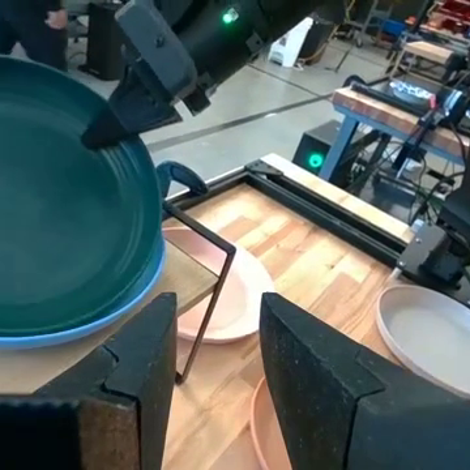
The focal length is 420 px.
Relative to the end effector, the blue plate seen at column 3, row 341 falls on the left.
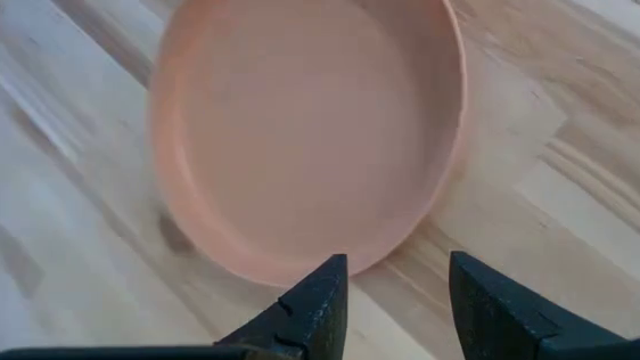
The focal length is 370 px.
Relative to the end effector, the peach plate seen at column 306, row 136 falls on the left.
